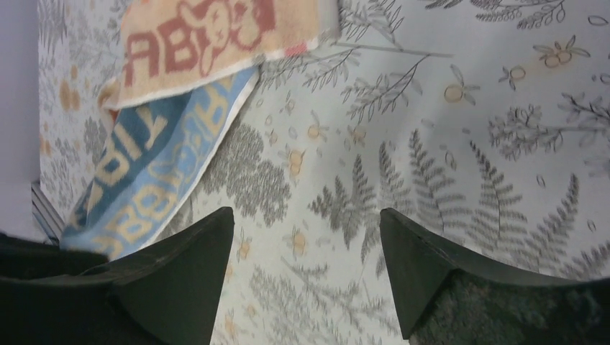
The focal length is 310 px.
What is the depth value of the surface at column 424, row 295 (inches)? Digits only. 4
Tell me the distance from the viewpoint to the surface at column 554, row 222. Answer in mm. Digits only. 140
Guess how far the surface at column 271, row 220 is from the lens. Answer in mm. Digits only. 244
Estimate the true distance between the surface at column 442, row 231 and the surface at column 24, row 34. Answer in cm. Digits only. 70
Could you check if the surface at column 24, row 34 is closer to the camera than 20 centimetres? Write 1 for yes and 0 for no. 0
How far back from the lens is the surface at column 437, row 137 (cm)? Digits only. 16
